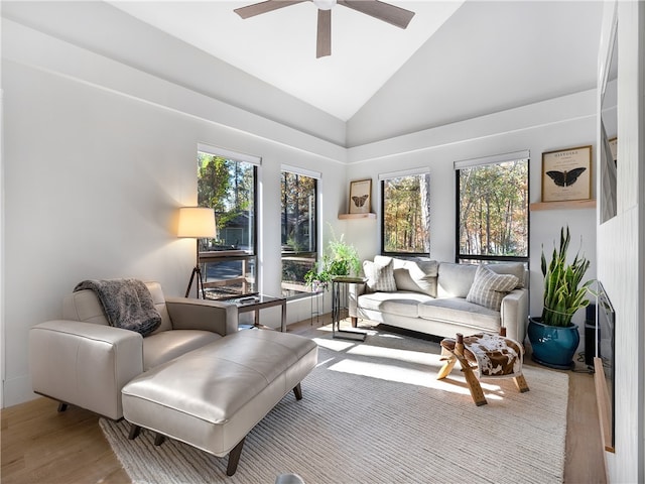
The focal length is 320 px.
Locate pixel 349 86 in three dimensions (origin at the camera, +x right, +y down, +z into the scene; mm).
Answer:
(388, -2262, 4688)

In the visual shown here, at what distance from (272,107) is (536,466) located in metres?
4.22

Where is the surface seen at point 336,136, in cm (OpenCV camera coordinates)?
(22, -172, 526)

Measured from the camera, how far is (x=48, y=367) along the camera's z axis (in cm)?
195

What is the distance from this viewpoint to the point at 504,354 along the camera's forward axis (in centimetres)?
235

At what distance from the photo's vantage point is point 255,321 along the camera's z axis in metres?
3.71

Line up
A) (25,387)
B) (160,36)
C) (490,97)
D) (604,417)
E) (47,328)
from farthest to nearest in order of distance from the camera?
(490,97)
(160,36)
(25,387)
(47,328)
(604,417)

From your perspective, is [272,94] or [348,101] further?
[348,101]

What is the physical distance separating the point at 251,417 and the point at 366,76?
4514mm

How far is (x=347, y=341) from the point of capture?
3.65 m

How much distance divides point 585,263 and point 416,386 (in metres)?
1.98

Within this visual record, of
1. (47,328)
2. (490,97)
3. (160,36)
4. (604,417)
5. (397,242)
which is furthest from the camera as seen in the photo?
(397,242)

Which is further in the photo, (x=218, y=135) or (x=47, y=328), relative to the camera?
(x=218, y=135)

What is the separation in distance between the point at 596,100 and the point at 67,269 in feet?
16.6

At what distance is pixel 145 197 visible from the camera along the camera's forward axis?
298 centimetres

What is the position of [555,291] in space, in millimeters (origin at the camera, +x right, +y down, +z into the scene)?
(2148, 459, 2971)

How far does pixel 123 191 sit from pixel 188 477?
7.58 feet

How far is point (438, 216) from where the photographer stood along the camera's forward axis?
4410 millimetres

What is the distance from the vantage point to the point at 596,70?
3.29 metres

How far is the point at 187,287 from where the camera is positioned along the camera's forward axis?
3299mm

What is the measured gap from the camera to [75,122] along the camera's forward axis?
255 centimetres

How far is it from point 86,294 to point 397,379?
2438 mm

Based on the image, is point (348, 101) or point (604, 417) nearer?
point (604, 417)
